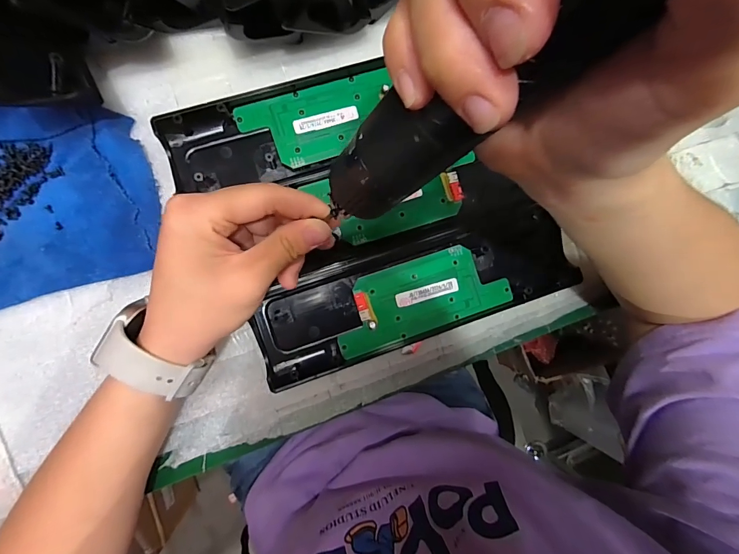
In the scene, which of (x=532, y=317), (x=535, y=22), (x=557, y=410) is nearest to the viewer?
(x=535, y=22)

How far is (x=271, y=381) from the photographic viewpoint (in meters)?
0.259

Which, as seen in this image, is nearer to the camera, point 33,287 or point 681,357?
point 681,357

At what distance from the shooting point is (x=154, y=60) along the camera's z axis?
27.6cm

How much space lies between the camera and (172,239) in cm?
18.2

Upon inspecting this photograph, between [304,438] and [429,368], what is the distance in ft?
0.681

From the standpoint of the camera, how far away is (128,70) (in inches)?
10.75

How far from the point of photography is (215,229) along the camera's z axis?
18.5cm

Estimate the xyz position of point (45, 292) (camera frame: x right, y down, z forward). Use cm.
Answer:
(-22.7, 1.1, 26.0)

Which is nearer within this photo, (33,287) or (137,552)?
(33,287)

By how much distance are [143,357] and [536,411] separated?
116.3 cm

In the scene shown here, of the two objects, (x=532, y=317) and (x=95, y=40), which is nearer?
(x=95, y=40)

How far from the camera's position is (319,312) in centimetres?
28.0

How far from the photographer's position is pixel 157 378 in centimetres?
19.5

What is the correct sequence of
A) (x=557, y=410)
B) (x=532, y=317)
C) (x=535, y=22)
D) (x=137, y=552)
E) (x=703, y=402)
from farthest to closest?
1. (x=557, y=410)
2. (x=137, y=552)
3. (x=532, y=317)
4. (x=703, y=402)
5. (x=535, y=22)

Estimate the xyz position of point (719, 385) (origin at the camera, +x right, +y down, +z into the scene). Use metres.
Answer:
(0.196, 0.061, 0.208)

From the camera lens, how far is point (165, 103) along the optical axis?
0.277 meters

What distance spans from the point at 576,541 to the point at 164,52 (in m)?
0.421

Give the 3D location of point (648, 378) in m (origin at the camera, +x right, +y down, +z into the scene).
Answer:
(0.186, 0.068, 0.247)

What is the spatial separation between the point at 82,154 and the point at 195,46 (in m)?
0.115

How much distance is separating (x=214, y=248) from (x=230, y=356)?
11.4 centimetres

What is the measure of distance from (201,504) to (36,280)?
1025mm

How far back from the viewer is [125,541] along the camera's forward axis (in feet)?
0.783
